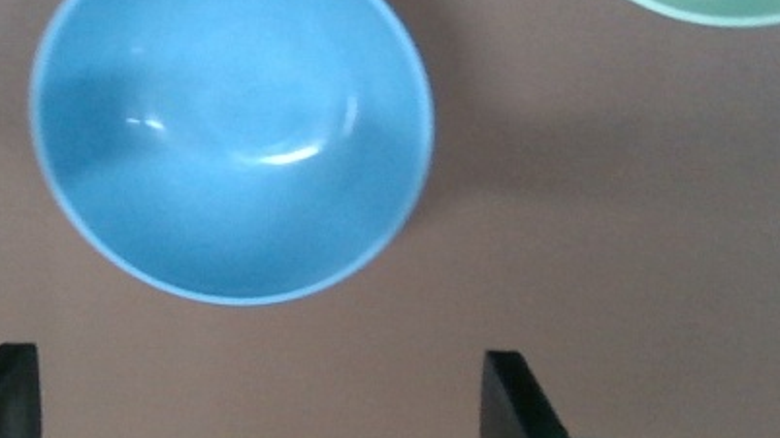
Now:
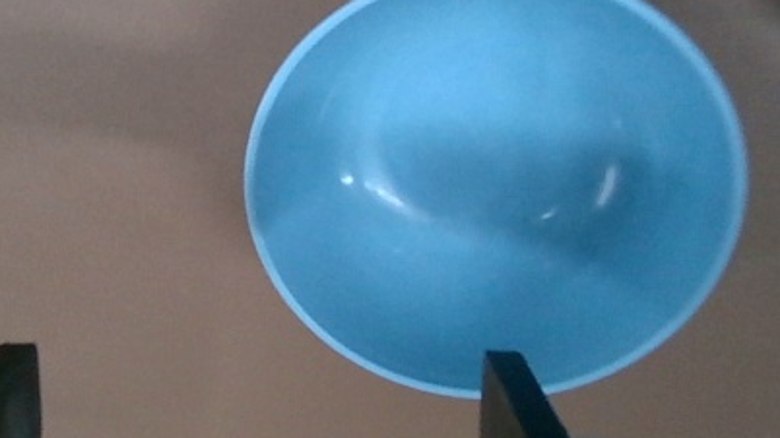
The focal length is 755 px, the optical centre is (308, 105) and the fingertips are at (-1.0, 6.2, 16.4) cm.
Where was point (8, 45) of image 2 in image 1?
out of view
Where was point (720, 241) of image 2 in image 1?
[418, 160]
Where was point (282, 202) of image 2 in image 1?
[78, 155]
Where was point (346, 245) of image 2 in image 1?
[141, 189]
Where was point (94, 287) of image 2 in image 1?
out of view
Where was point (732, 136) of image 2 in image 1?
[418, 77]
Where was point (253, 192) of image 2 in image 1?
[41, 141]
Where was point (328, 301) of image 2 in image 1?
[134, 242]
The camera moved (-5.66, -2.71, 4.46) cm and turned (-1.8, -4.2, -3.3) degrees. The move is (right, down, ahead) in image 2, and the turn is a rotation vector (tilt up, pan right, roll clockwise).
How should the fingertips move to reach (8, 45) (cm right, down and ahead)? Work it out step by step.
Same point in image 1: out of view, so can't triangulate
Depth by eye ~ 27.9 cm
Right of the camera = (x - centre x) * depth / focal length = (8 - 308) * 27.9 / 755 = -11.1 cm
Down from the camera = (y - centre y) * depth / focal length = (45 - 105) * 27.9 / 755 = -2.2 cm
Offset = (right, down, depth) - fingertips = (-11.1, -2.2, 27.9) - (-1.0, 6.2, 16.4) = (-10.1, -8.4, 11.5) cm
Is that point where the fingertips would close? no
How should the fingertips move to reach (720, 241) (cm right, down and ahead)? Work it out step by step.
Same point in image 1: (418, 160)
Lens distortion: small
Without the rotation = (418, 160) rotated by (1.8, 4.2, 3.3) degrees = (472, 145)
Shift in x = 472 - 720 = -248 px
Pixels from centre = 472 - 308 = 164 px
Depth = (focal length * move right - pixels from centre * move ahead) / shift = (755 * (-5.66) - 164 * 4.46) / (-248) = (-4273.3 - 731.44) / (-248) = -5004.74 / (-248) = 20.2 cm
Right of the camera = (x - centre x) * depth / focal length = (720 - 308) * 20.2 / 755 = 11.0 cm
Down from the camera = (y - centre y) * depth / focal length = (241 - 105) * 20.2 / 755 = 3.6 cm
Offset = (right, down, depth) - fingertips = (11.0, 3.6, 20.2) - (-1.0, 6.2, 16.4) = (12.0, -2.6, 3.8) cm
Is that point where the fingertips would close? no
